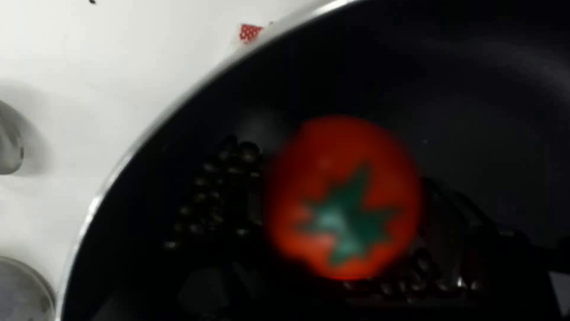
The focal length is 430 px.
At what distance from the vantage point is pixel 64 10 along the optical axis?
20.7 centimetres

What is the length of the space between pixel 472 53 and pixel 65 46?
0.190 meters

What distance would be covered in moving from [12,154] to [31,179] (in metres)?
0.023

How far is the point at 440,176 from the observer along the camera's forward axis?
0.208 metres

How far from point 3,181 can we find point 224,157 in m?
0.138

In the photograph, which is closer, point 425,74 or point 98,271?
point 98,271

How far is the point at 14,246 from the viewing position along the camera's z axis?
0.246 m

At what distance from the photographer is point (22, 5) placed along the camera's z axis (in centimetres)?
20.6

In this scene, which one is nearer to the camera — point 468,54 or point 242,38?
point 468,54

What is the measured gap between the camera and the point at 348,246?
14.1 cm

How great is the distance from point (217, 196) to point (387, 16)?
0.340 ft

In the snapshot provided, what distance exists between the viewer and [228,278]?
0.115 m

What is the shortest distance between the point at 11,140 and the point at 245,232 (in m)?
0.158

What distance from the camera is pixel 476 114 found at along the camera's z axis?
0.197 metres

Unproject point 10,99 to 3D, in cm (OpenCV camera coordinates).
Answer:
(-14.5, -3.2, 22.1)

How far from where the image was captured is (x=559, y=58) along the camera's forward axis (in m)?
0.176

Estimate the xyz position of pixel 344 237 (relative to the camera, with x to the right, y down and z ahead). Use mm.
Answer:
(19, 25, 141)

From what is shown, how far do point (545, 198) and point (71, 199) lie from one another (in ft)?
0.784

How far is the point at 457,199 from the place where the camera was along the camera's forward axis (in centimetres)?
15.0

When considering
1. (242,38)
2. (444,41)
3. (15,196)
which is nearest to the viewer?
(444,41)

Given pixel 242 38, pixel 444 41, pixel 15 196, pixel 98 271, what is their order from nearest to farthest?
pixel 98 271 → pixel 444 41 → pixel 242 38 → pixel 15 196

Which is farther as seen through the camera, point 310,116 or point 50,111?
point 50,111

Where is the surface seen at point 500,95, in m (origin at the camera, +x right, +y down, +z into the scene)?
(0.093, -0.028, 0.193)
